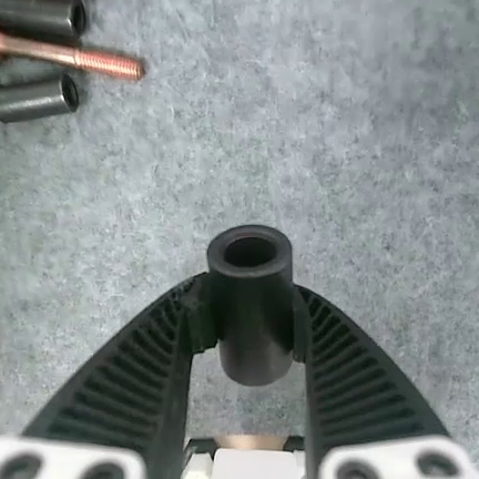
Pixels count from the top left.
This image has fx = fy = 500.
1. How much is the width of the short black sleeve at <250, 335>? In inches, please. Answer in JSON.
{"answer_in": 0.7}
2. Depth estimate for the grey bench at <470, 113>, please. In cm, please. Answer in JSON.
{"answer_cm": 24.4}
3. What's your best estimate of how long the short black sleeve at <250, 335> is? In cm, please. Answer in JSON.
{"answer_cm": 4.3}
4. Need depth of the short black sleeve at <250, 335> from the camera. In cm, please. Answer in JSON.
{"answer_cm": 12.2}
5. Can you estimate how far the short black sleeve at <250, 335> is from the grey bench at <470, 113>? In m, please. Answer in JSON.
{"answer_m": 0.176}
